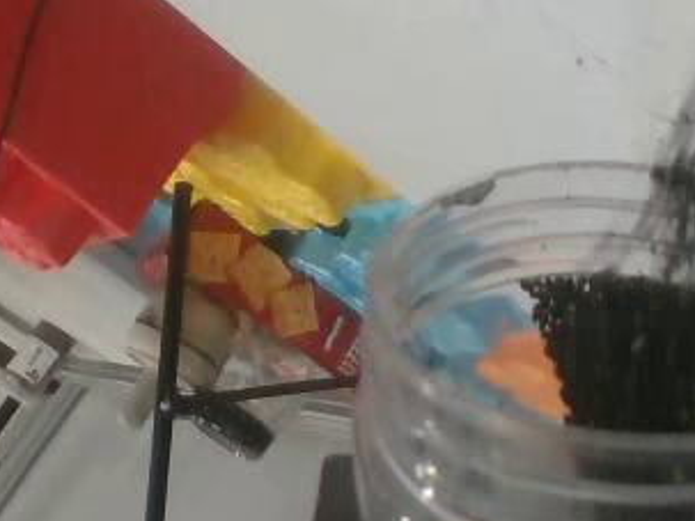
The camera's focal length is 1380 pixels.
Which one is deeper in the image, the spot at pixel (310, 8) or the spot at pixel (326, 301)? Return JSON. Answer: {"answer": "spot at pixel (326, 301)"}
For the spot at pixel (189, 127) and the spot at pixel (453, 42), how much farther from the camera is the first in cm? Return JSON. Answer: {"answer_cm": 36.6}
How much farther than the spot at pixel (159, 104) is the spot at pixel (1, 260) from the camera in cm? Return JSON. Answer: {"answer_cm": 73.8}
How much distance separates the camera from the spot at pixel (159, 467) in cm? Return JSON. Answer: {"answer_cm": 107.1}
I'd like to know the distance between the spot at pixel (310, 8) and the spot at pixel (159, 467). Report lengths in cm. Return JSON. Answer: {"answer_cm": 56.6}
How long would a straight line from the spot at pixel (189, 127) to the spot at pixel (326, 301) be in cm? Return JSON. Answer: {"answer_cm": 28.1}
